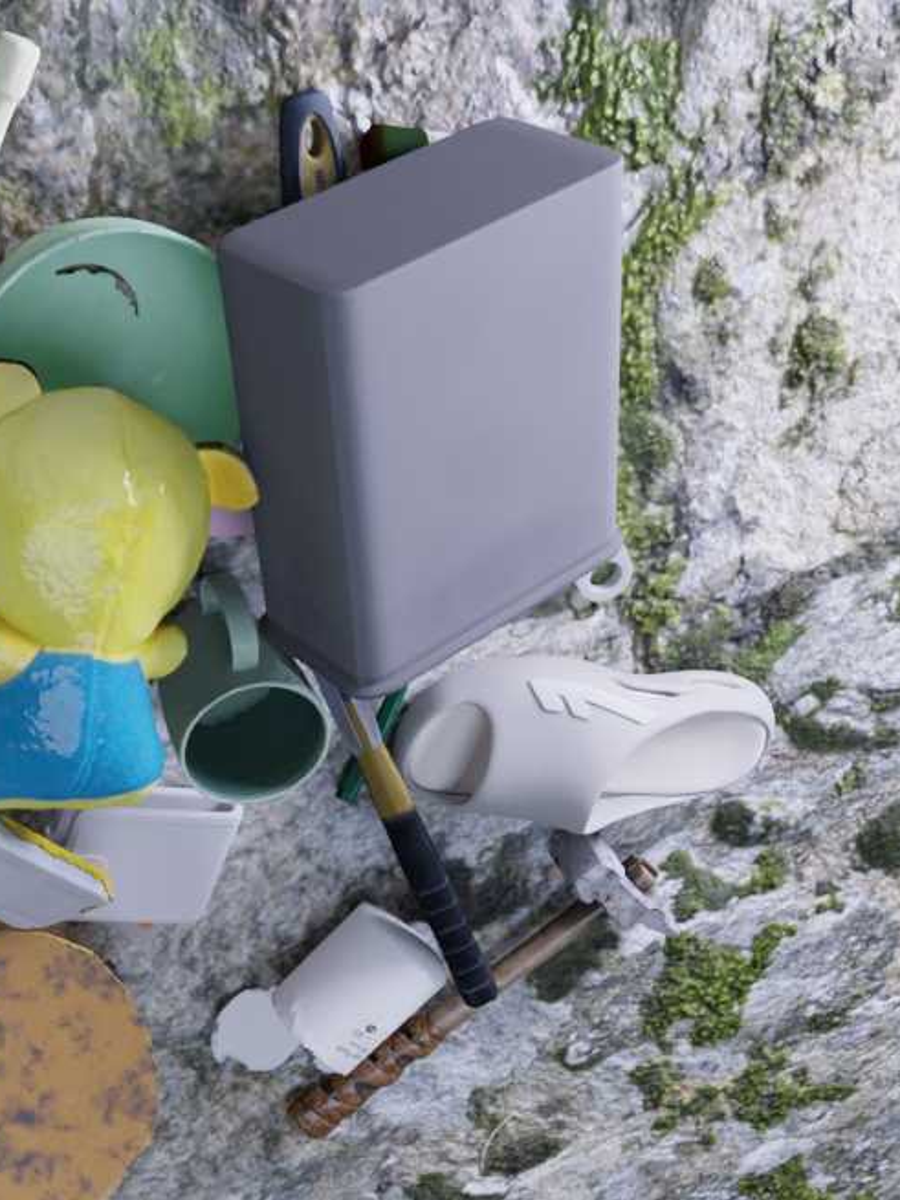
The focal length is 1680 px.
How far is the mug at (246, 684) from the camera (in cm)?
93.2
